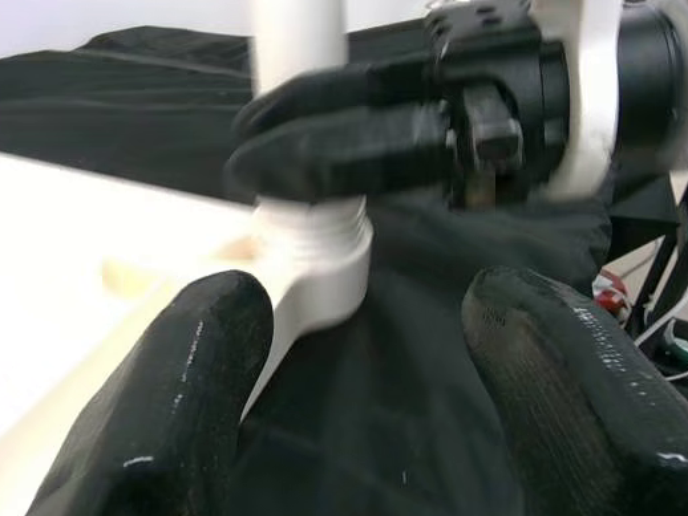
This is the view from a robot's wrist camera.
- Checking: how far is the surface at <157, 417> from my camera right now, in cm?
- 5.9 cm
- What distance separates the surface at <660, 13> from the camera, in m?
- 0.163 m
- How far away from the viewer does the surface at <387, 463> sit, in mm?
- 207 mm
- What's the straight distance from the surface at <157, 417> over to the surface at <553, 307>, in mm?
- 53 mm
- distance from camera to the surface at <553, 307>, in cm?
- 7.5 cm
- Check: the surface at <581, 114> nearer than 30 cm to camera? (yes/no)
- yes
